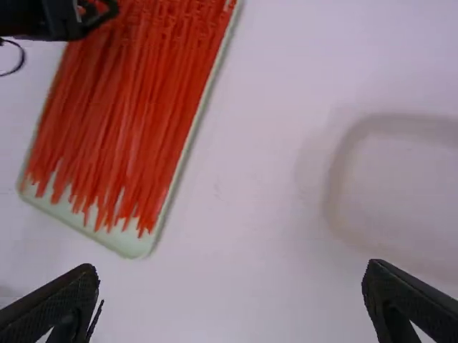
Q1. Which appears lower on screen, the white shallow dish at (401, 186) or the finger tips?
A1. The finger tips.

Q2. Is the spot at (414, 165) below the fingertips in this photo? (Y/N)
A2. N.

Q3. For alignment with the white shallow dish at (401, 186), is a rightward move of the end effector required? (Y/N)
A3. Y.

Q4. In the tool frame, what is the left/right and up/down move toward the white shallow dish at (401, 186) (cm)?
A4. Right: 16.3 cm; down: 5.4 cm.

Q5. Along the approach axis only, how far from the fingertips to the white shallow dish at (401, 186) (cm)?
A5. 16.7 cm.

